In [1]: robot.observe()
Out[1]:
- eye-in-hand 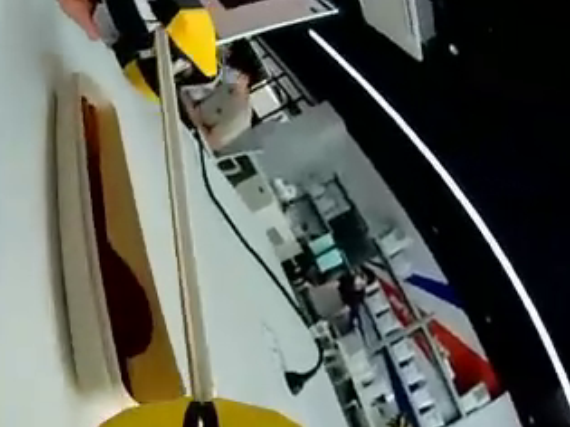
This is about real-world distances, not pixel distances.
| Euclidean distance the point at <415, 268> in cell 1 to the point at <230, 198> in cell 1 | 4.76 m |
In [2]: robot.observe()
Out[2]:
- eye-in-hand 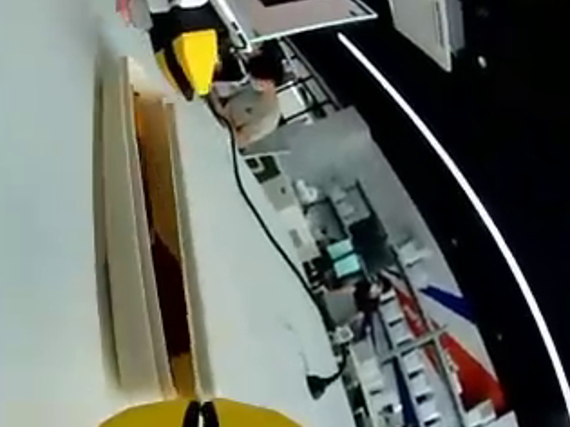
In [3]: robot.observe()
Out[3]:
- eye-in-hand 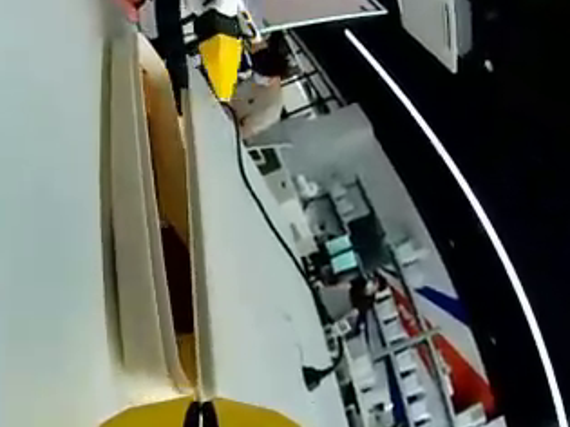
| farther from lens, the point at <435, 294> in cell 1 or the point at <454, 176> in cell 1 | The point at <435, 294> in cell 1 |
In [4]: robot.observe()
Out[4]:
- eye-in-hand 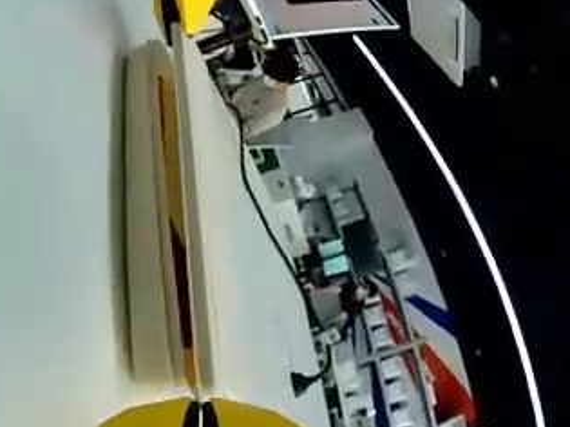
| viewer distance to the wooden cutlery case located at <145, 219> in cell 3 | 0.15 m |
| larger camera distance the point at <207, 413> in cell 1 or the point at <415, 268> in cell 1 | The point at <415, 268> in cell 1 |
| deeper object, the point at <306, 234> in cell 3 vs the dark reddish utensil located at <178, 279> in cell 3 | The point at <306, 234> in cell 3 |
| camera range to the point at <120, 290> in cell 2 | 0.14 m |
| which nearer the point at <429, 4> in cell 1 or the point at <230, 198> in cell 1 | The point at <230, 198> in cell 1 |
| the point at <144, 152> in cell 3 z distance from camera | 0.18 m |
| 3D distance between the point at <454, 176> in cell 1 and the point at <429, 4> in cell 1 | 1.92 m |
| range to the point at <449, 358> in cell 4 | 4.50 m |
